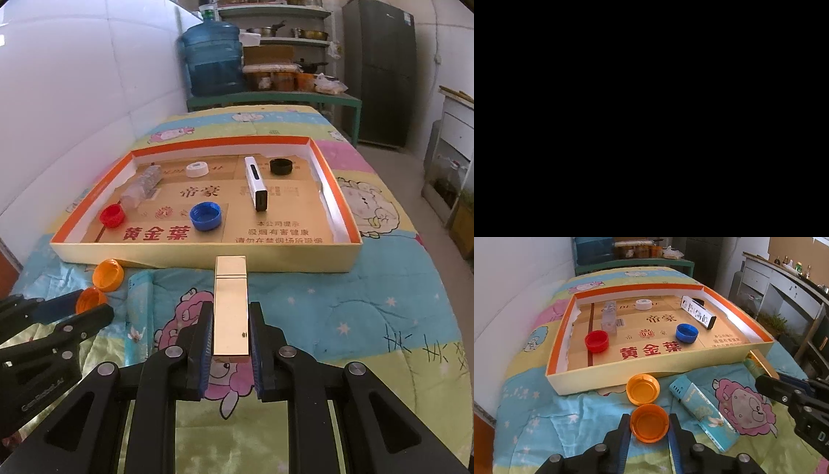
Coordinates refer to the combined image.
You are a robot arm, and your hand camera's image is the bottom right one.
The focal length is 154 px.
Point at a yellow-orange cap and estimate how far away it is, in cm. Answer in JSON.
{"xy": [643, 389], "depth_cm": 14.5}
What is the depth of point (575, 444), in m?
0.11
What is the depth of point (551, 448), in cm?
10.5
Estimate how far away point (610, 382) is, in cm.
14.2
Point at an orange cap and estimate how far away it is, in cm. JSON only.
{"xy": [649, 422], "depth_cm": 11.6}
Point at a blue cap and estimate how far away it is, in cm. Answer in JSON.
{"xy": [687, 332], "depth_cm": 20.6}
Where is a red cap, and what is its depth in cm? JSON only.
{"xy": [596, 341], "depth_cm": 18.5}
